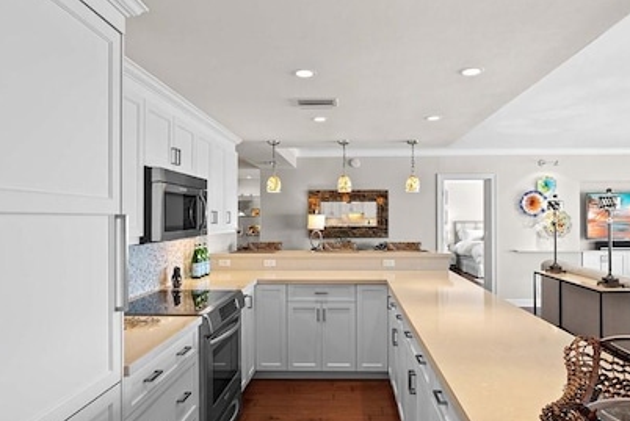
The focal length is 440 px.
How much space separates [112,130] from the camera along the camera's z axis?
1.55 metres

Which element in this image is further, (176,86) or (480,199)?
(480,199)

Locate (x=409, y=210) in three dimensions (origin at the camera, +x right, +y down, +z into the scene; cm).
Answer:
(153, 0, 697)

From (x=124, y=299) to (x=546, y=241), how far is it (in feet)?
22.8

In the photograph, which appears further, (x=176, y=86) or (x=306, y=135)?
(x=306, y=135)

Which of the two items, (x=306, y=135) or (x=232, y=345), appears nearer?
(x=232, y=345)

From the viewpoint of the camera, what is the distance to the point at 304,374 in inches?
156

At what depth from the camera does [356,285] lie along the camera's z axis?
12.9 ft

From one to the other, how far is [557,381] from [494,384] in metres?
0.22

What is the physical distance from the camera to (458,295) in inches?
123

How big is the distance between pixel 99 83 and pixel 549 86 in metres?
3.52

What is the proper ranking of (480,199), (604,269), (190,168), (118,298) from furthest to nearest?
1. (480,199)
2. (604,269)
3. (190,168)
4. (118,298)

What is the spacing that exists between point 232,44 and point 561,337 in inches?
81.1

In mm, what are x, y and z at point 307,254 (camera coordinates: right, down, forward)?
(-62, 466, 4736)

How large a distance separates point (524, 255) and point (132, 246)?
614cm

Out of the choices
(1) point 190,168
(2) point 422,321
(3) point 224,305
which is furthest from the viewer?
(1) point 190,168

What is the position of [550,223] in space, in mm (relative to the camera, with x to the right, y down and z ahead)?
(3131, 163, 5704)

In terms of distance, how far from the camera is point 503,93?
2.85 m

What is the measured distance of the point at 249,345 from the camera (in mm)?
3745

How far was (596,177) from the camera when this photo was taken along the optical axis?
23.0 ft

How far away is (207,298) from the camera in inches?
117

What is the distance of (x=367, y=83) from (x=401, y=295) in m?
1.48

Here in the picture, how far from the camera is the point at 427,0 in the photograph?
1.64 metres
